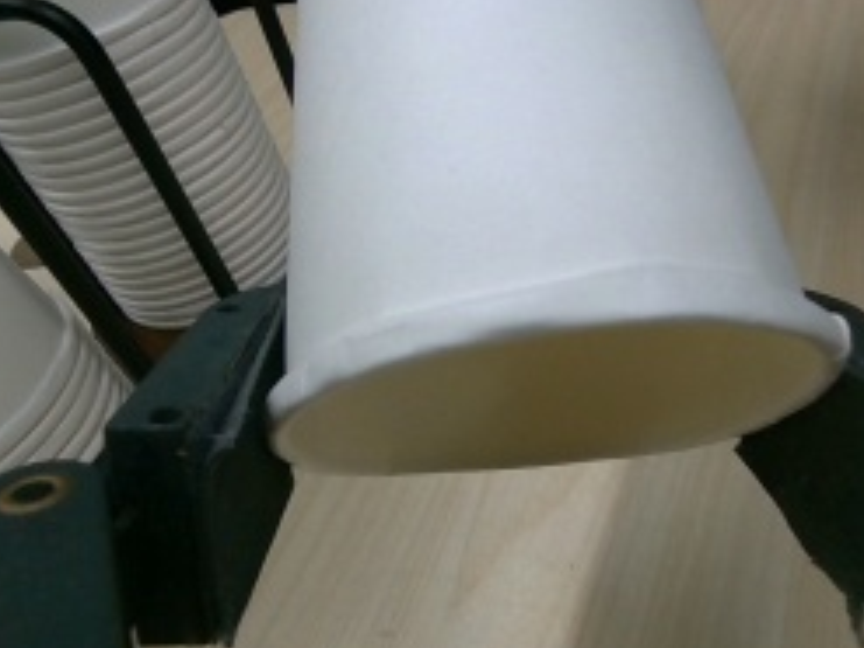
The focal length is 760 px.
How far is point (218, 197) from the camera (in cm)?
23.5
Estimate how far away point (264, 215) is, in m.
0.252
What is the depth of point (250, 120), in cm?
24.3
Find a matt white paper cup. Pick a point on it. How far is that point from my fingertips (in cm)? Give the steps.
Where the fingertips would meet: at (531, 324), depth ≈ 11.2 cm
Matt white paper cup: at (550, 313), depth ≈ 5.5 cm
Forward = object depth - fingertip depth = 5.5 - 11.2 = -5.7 cm
Right of the fingertips ≈ -0.4 cm
Down from the fingertips ≈ -0.4 cm
Distance = sqrt(forward^2 + right^2 + down^2) = sqrt((-5.7)^2 + (-0.4)^2 + (-0.4)^2) = 5.7 cm
